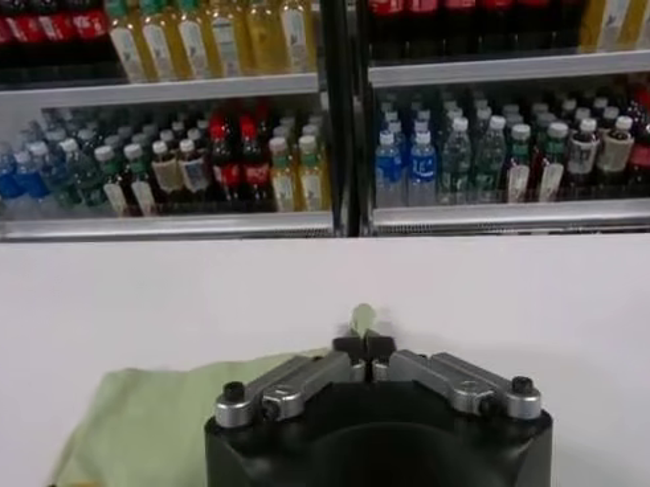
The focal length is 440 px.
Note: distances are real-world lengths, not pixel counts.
* **dist the point at (281, 166) to the point at (174, 387):** 856 mm
* **range delta the point at (61, 45) minus the point at (174, 387):** 733 mm
* **the point at (548, 385)-the point at (628, 74) closer to camera:** The point at (548, 385)
* **3D distance between the point at (273, 332) and the point at (532, 32):** 893 mm
* **distance camera to the point at (281, 166):** 1051 mm
* **depth at the point at (532, 32):** 854 mm
* **the point at (273, 332) distance from lens:** 238 mm
* **the point at (548, 385) → the point at (61, 45) length:** 1128 mm
